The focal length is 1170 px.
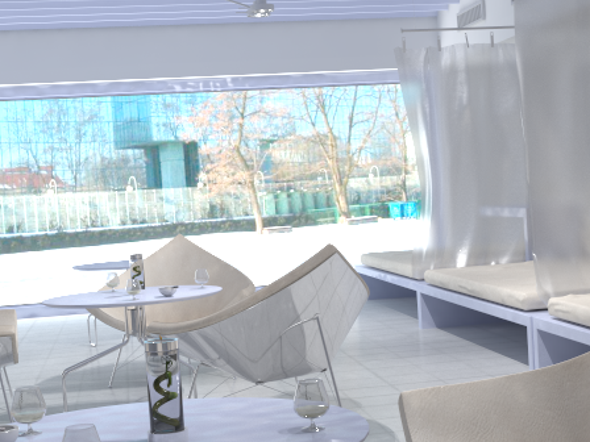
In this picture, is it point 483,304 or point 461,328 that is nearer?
point 483,304

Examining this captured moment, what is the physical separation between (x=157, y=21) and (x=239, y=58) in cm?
76

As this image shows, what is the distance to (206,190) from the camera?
39.7ft

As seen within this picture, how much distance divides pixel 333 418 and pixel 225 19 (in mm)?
8351

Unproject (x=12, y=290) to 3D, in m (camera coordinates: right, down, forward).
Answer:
(-2.81, 0.69, 11.83)

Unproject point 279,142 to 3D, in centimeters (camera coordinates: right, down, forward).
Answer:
(-15, -81, 1218)

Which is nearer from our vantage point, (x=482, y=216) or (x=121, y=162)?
(x=482, y=216)

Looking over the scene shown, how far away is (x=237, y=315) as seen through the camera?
4480 millimetres

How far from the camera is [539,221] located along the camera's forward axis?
218 inches

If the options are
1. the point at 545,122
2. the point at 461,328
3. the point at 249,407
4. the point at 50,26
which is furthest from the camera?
the point at 50,26

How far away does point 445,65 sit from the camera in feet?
25.3

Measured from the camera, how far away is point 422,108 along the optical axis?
768 centimetres

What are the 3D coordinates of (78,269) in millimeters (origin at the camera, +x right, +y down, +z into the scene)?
(-1448, 325, 7932)

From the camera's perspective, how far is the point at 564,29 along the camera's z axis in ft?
18.1

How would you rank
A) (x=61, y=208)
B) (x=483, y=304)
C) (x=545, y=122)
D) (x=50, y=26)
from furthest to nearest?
(x=61, y=208)
(x=50, y=26)
(x=483, y=304)
(x=545, y=122)

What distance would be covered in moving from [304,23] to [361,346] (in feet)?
13.8

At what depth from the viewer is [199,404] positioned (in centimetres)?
249

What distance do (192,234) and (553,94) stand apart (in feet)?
22.9

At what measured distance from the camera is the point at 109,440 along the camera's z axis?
219cm

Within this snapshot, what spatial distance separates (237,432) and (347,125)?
10.2 meters

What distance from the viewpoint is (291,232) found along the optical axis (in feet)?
40.1

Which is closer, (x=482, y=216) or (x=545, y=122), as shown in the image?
(x=545, y=122)

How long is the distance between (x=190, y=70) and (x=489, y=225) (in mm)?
3578
